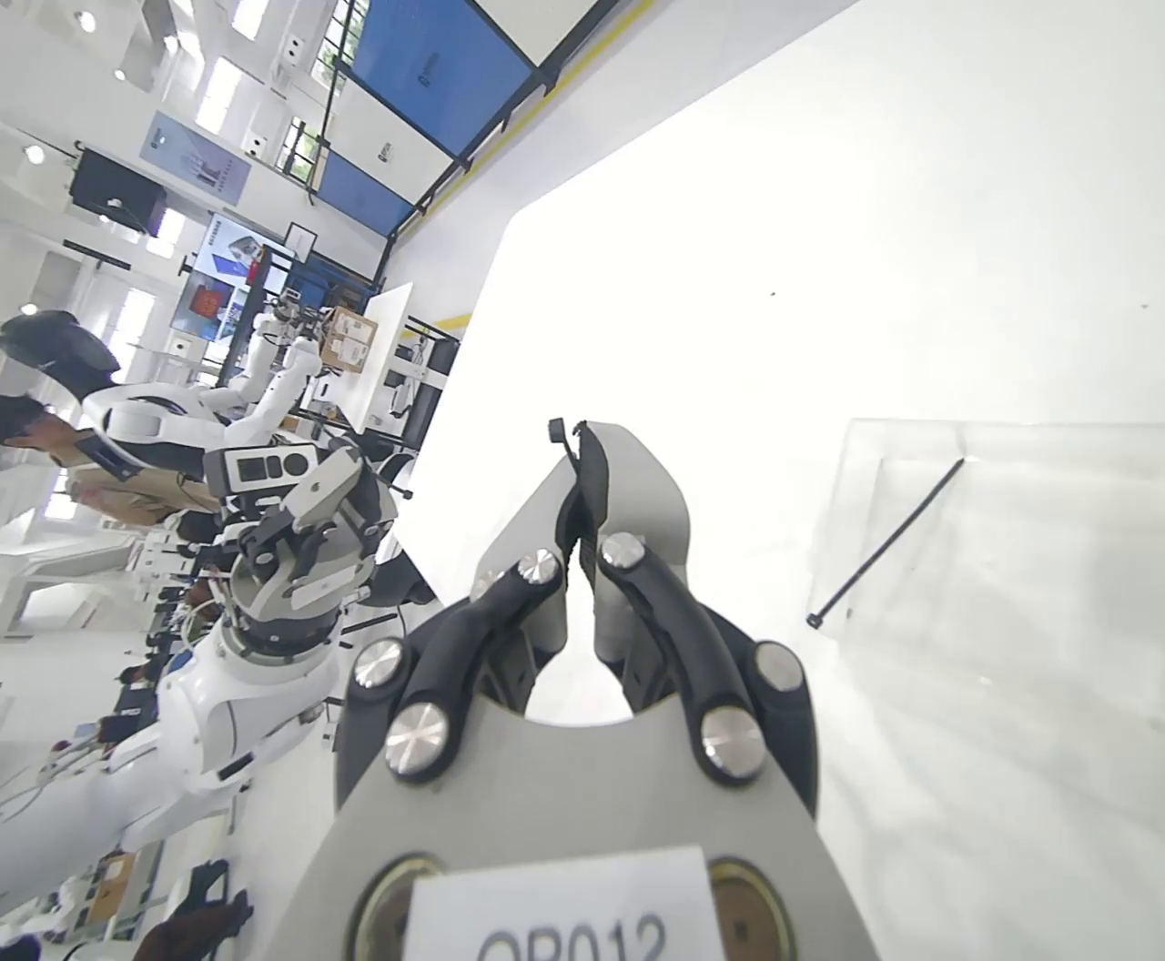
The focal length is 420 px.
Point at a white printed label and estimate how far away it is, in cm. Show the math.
Pixel: (644, 905)
Opposite edges: (411, 904), (713, 904)
Size in the image = 713 - 411 = 302 px
True size ~ 3.3 cm
Depth = focal length * true size / size in the image = 420 * 3.3 / 302 = 4.6 cm
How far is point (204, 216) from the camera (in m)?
3.382
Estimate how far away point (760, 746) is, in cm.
5.6
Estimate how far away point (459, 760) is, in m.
0.057
